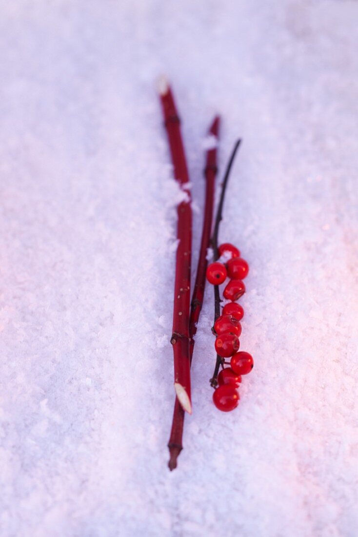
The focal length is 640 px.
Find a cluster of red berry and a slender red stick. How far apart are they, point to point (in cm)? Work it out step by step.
Cluster of red berry: at (230, 326), depth ≈ 20.7 cm
Slender red stick: at (197, 288), depth ≈ 22.5 cm
Gap in the image plane ≈ 1.6 cm
Depth gap = 22.5 − 20.7 = 1.8 cm
Straight-line distance = √(gap in the image plane² + depth gap²) = √(1.6² + 1.8²) = 2.4 cm
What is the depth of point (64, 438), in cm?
20.5
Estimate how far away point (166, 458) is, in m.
0.20
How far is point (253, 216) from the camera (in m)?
0.25
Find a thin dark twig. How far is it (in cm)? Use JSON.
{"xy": [216, 251], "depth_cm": 23.2}
